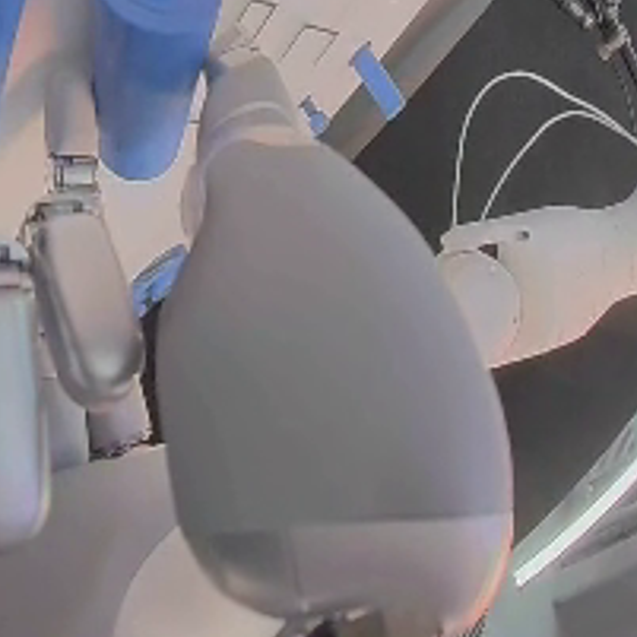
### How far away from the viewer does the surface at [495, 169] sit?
77.5 cm

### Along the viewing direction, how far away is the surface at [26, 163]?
12.0 cm

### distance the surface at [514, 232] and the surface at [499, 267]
4.3 cm

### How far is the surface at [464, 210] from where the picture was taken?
82.2 cm

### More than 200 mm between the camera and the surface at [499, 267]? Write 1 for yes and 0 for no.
1

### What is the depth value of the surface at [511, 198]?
78.1 cm

